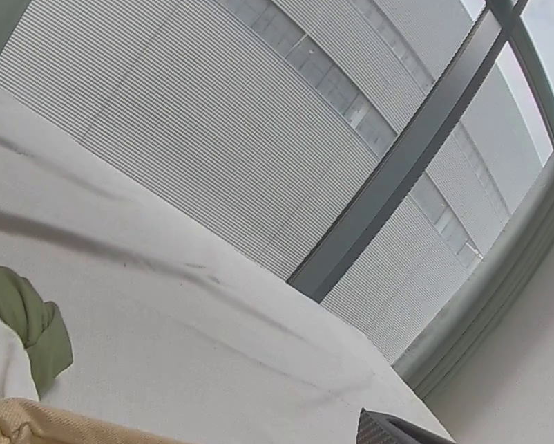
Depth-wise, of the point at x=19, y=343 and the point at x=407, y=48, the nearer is the point at x=19, y=343.
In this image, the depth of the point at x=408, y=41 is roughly 137 centimeters.
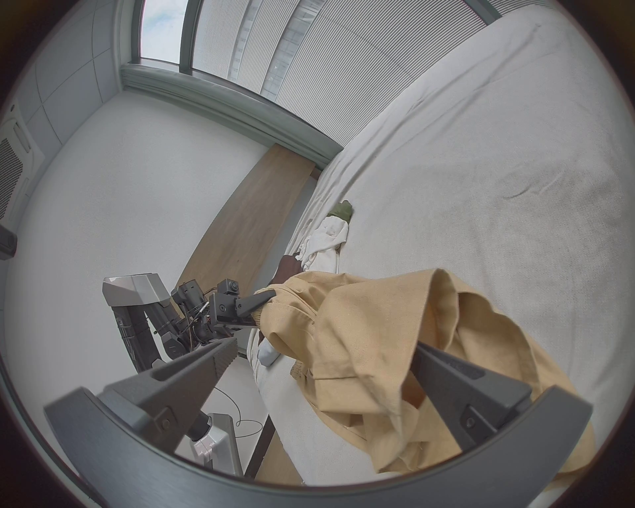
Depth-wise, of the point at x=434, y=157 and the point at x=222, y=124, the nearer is the point at x=434, y=157.
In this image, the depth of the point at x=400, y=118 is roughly 48 centimeters.
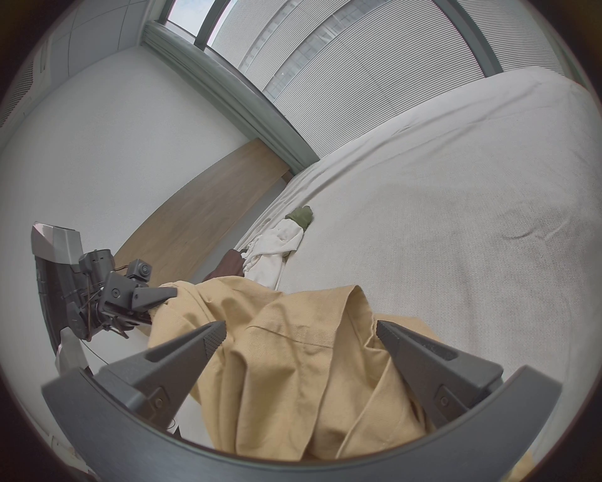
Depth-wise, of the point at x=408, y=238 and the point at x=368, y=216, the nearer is the point at x=408, y=238.
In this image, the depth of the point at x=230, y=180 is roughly 99 centimeters.
